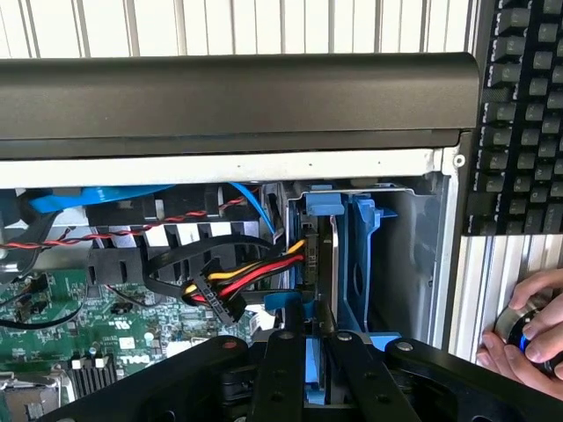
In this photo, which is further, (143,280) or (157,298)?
(157,298)

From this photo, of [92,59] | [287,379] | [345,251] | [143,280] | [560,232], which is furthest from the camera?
[560,232]

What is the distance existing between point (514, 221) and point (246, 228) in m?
0.24

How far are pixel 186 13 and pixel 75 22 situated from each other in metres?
0.09

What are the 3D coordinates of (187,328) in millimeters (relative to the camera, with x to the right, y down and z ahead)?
(-88, 107, 325)

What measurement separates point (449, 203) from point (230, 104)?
0.10 meters

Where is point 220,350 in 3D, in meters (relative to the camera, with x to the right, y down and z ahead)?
(-0.017, 0.039, 0.098)

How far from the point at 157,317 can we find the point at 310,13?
0.984ft

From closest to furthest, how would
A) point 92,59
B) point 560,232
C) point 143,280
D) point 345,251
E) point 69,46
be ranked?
point 92,59 → point 345,251 → point 143,280 → point 69,46 → point 560,232

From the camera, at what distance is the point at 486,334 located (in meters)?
0.36

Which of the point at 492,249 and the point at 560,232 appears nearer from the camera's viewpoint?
the point at 560,232

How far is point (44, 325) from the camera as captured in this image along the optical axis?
29.8cm

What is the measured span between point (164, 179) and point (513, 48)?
277 millimetres

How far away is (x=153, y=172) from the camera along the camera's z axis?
13.7 cm

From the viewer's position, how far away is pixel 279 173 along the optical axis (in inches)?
5.48

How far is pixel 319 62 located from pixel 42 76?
10.4 centimetres

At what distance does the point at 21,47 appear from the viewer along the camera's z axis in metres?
0.28

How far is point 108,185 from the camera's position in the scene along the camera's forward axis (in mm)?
137

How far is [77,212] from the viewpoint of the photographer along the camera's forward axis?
0.687 ft

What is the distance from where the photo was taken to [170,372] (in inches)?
3.38

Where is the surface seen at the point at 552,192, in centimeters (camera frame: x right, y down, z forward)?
(23.2, -1.9, 29.3)

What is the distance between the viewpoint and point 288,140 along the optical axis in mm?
136
